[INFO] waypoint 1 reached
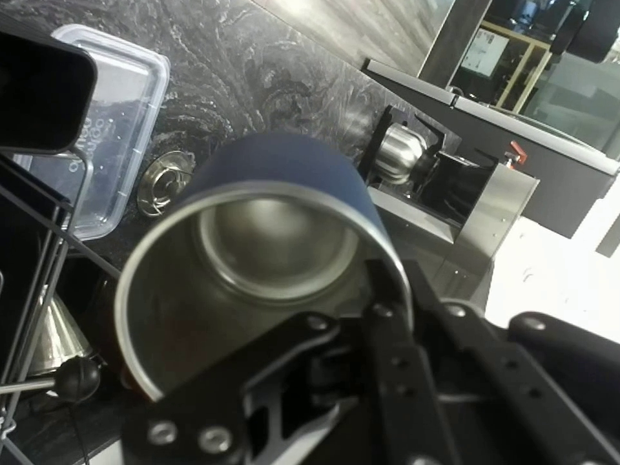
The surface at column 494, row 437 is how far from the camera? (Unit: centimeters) 8.6 cm
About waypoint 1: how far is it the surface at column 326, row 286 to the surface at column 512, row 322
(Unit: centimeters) 10.7 cm
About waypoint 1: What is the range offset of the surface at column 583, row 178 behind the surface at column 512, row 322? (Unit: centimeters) 288.4 cm
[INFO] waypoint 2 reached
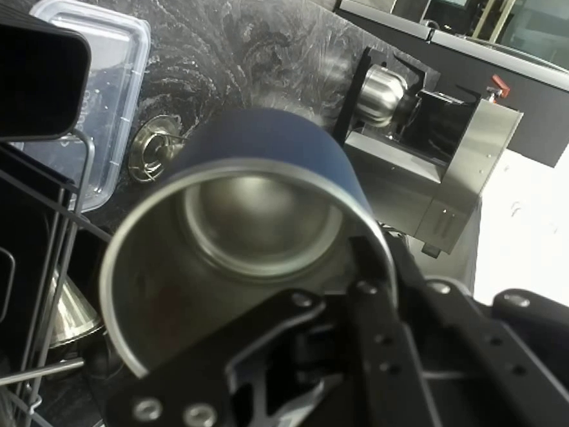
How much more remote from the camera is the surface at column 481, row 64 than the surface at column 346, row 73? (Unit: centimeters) 172.0 cm
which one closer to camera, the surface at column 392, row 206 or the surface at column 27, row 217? the surface at column 27, row 217
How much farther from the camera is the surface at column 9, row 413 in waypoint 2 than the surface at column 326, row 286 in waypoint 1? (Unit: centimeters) 12.0 cm
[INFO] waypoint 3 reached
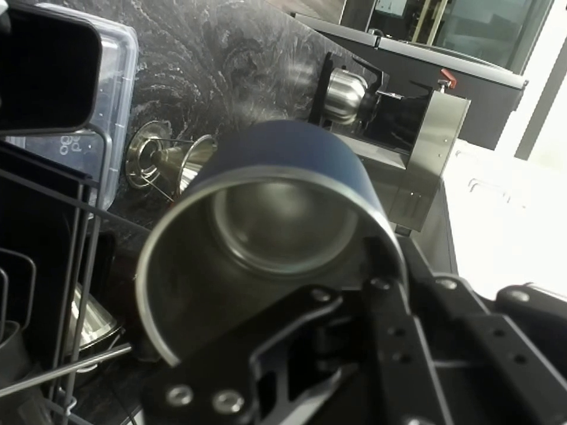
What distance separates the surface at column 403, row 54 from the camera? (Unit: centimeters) 307.4 cm
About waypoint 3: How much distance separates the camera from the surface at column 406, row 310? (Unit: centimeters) 10.6 cm
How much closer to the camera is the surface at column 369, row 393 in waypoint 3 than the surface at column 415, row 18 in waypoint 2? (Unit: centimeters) 434.3 cm
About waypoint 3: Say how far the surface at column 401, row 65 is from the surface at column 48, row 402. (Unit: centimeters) 319.0 cm
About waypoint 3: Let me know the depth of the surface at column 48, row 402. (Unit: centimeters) 33.9 cm
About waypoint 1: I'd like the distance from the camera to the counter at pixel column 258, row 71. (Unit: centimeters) 70.4 cm
